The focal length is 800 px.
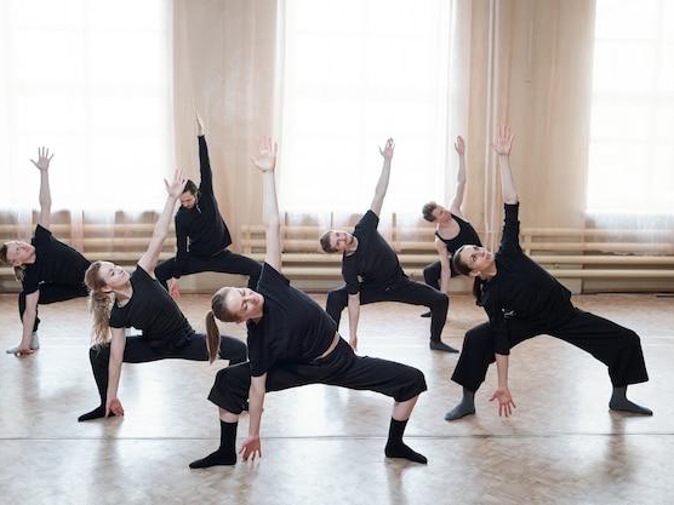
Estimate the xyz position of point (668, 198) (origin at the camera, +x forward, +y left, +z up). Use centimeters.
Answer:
(745, -306, 50)

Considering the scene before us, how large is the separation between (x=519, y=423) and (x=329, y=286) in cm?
382

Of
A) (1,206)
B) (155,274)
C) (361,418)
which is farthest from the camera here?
(1,206)

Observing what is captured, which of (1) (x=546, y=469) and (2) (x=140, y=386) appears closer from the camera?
(1) (x=546, y=469)

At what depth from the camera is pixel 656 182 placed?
7430 mm

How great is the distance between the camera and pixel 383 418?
400 cm

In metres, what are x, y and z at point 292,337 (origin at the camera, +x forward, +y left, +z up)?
(3.21, 0.18, -0.34)

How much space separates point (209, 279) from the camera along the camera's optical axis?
7.55 meters

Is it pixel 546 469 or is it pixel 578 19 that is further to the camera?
pixel 578 19

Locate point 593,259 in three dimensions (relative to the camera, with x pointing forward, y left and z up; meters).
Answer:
(7.46, -2.37, -0.07)

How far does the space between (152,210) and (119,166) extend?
0.48 m

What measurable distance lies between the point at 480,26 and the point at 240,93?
2.26m

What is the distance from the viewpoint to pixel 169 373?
4.76m

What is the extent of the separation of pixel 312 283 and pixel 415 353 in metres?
2.41

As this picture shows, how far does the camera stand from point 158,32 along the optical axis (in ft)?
23.6

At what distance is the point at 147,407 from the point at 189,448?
0.66m

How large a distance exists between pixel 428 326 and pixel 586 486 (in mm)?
3007

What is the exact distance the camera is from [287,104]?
7261 millimetres

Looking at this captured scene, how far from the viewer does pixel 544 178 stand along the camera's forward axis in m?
7.46

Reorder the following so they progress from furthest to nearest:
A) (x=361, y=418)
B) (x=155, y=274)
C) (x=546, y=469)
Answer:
(x=155, y=274) > (x=361, y=418) > (x=546, y=469)

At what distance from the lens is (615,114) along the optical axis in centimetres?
740

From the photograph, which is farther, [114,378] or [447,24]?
[447,24]

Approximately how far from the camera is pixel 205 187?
562 cm
